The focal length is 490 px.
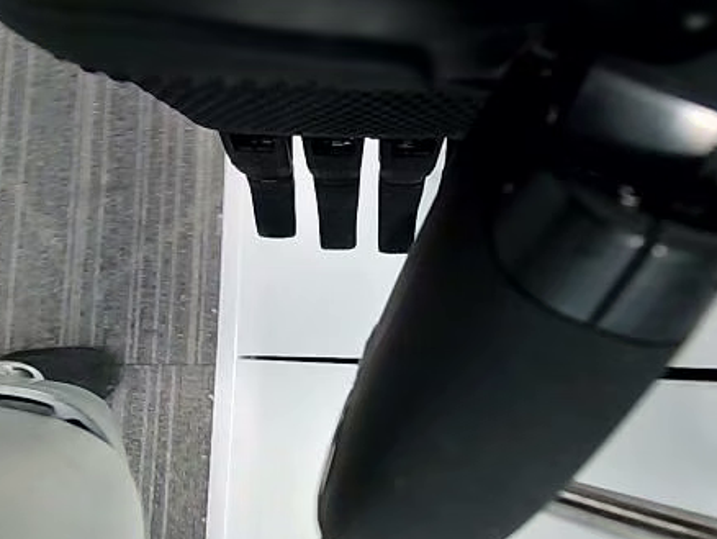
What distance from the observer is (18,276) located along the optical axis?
56.2cm

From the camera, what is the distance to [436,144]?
0.368 ft

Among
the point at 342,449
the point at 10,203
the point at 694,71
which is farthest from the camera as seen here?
the point at 10,203

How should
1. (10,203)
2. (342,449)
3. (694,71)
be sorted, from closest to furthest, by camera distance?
(694,71) < (342,449) < (10,203)

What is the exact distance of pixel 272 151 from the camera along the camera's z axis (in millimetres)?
119

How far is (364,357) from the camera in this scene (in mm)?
66

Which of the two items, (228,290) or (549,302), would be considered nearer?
(549,302)

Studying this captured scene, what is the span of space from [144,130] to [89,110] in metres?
0.06

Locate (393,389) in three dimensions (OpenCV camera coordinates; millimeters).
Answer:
(4, 14, 57)

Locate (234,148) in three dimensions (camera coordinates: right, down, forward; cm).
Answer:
(-2.9, -2.9, 11.7)

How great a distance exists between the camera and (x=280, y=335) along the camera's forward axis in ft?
1.66

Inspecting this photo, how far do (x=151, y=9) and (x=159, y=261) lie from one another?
2.056ft

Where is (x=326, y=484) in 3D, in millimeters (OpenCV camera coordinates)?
(-5, 33, 75)

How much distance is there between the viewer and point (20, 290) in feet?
1.84

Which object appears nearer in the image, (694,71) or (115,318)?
(694,71)

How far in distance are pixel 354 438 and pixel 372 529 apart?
1.6 centimetres

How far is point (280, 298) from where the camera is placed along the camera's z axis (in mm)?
512

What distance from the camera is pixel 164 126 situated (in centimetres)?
65.0

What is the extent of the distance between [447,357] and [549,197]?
19 mm

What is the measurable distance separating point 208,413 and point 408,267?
0.64m

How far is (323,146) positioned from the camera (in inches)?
4.90

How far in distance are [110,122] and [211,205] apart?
15.5cm
